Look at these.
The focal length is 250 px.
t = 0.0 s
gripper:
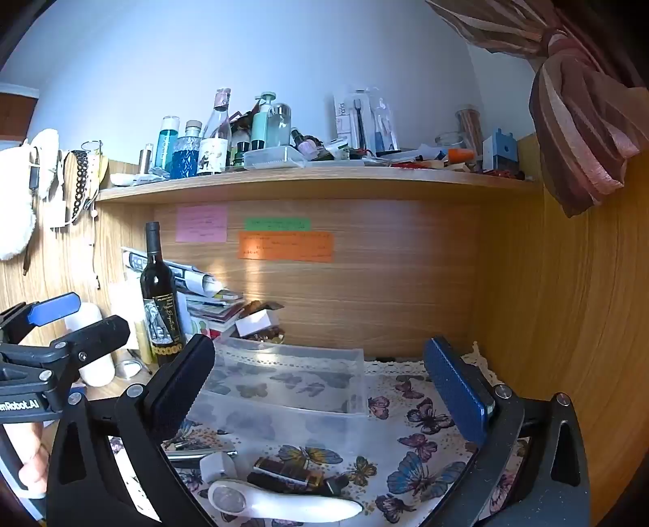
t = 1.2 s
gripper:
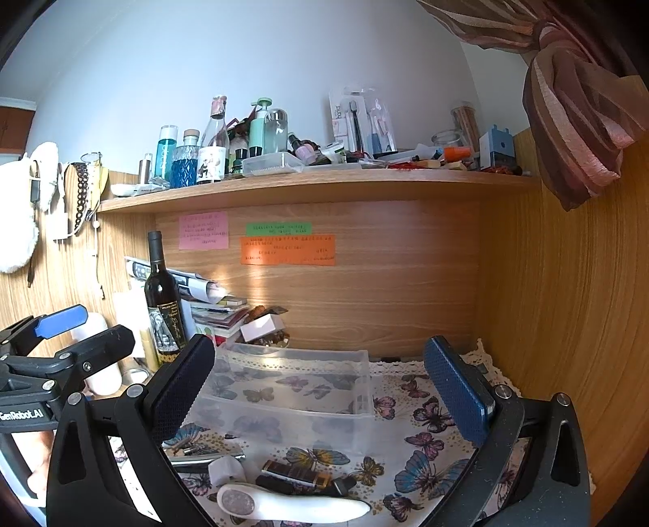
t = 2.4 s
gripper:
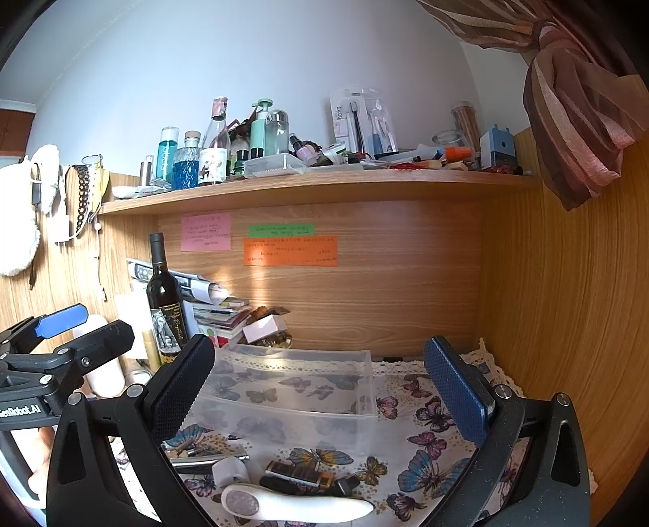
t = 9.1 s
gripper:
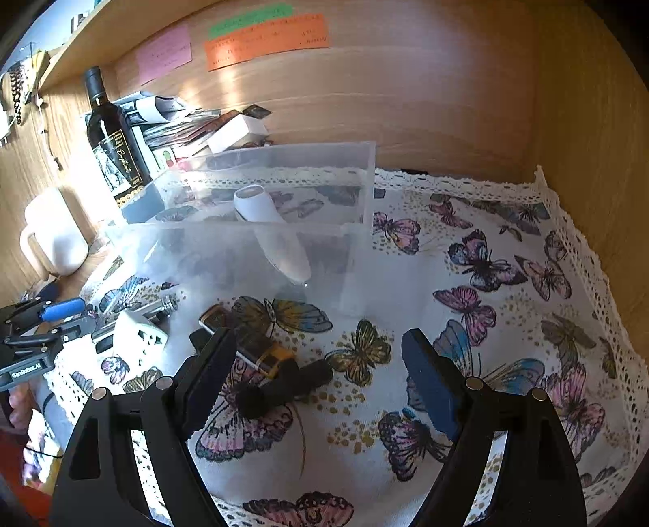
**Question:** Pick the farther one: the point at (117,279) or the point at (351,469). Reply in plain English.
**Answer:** I think the point at (117,279).

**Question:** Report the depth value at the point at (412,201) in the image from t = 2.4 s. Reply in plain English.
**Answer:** 46.4 centimeters from the camera.

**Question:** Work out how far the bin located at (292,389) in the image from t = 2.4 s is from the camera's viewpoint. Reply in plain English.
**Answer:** About 40.3 centimeters.

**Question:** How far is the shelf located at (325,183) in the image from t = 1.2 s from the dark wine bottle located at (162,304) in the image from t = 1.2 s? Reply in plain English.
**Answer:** Just about 33.6 centimeters.

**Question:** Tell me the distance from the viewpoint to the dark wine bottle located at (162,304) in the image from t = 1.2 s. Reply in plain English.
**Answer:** About 37.5 centimeters from the camera.

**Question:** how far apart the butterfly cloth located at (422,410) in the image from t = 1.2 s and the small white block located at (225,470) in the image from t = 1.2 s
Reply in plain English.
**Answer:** About 29.1 centimeters, straight-line.

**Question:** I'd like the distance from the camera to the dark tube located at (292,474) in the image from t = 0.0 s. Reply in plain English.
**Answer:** 20.8 centimeters, roughly.

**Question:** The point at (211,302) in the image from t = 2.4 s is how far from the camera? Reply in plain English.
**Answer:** Maybe 46.0 centimeters.

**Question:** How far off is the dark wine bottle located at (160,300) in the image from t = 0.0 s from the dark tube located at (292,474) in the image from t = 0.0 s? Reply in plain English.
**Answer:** The distance is about 34.0 centimeters.

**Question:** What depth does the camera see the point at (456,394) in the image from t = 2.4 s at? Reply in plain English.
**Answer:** Maybe 7.1 centimeters.

